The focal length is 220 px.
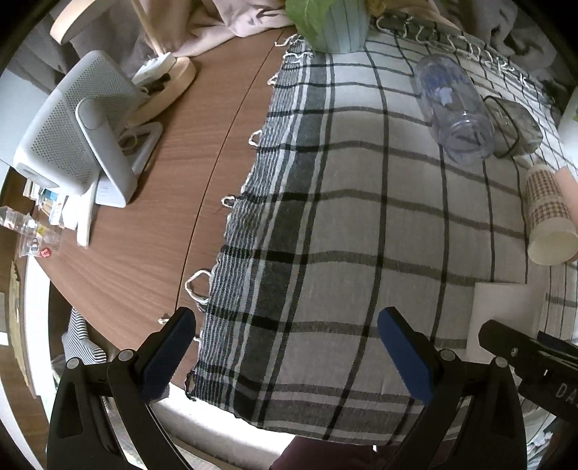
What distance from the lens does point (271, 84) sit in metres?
0.236

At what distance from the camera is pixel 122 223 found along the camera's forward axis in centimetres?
23.4

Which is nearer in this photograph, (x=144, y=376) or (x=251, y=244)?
(x=144, y=376)

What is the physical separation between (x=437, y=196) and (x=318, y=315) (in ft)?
0.482

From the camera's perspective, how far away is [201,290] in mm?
188

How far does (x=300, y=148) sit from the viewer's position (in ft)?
0.644

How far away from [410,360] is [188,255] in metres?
0.199

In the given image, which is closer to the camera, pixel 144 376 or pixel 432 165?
pixel 144 376

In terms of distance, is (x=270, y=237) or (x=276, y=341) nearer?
(x=276, y=341)

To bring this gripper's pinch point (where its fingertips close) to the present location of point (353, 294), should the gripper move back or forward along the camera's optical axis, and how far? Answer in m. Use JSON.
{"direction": "forward", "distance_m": 0.028}

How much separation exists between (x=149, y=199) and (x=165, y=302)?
0.129 metres

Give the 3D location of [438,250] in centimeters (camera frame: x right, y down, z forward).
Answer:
(12.5, 0.4, 15.2)

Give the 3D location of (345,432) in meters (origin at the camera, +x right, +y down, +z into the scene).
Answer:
(0.049, 0.156, 0.131)

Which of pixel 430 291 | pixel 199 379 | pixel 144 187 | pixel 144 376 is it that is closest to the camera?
pixel 144 376

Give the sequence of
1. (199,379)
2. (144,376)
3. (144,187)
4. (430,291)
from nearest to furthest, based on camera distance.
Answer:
(144,376) < (430,291) < (199,379) < (144,187)

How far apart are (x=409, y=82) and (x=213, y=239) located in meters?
0.307

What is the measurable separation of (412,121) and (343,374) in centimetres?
25.1

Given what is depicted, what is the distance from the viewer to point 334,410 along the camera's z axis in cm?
13.8

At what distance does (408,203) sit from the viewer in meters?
0.165

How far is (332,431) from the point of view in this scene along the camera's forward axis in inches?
5.24

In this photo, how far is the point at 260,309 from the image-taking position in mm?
170

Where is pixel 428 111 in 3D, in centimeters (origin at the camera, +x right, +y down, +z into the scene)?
(15.3, -14.4, 17.0)

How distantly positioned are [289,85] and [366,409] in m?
0.347

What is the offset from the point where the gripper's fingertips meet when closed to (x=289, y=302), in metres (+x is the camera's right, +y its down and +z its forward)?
(0.002, 0.009, 0.036)

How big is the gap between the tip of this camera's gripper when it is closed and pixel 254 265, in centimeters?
5.8

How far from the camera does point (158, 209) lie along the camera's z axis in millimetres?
223

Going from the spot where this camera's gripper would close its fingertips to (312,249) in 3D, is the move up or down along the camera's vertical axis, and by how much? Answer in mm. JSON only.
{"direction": "up", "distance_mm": 32}
